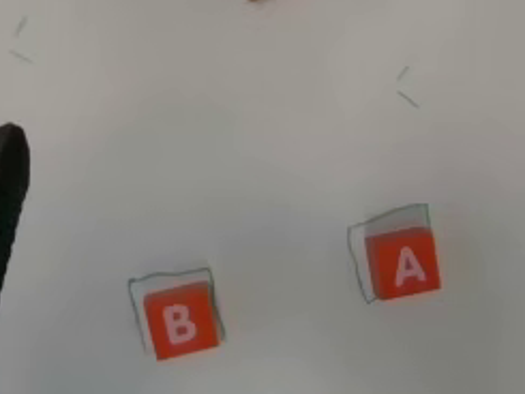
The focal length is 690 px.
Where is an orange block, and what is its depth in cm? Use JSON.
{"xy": [183, 326], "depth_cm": 32.0}
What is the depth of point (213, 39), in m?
0.330
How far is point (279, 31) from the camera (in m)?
0.333
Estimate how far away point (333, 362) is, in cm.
34.3
